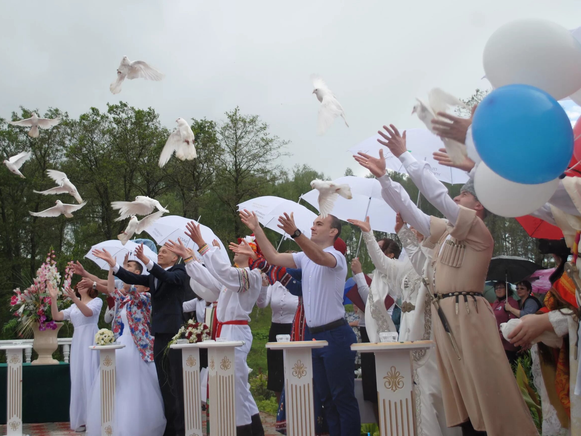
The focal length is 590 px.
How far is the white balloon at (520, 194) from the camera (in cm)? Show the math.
Edge pixels: (471, 172), (555, 191)
Physical span ≈ 36.5 cm
Span in pixels = sqrt((555 - 471)^2 + (191 - 172)^2) = 86 px
Depth = focal length * physical span / span in pixels = 590 * 36.5 / 86 = 250.4 cm
